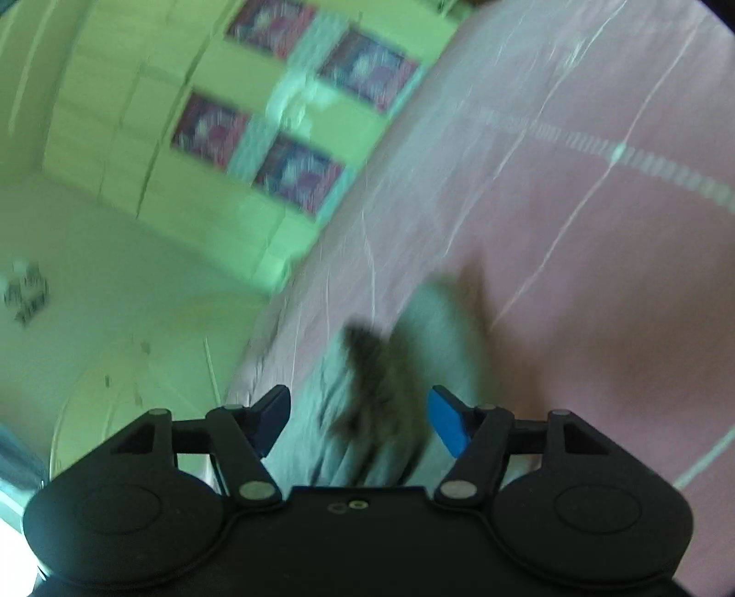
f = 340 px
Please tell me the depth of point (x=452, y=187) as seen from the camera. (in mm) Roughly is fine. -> 374
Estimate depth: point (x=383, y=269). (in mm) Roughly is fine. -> 477
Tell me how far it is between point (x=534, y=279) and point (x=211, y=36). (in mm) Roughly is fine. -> 2157
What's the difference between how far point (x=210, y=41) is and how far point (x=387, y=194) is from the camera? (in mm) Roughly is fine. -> 701
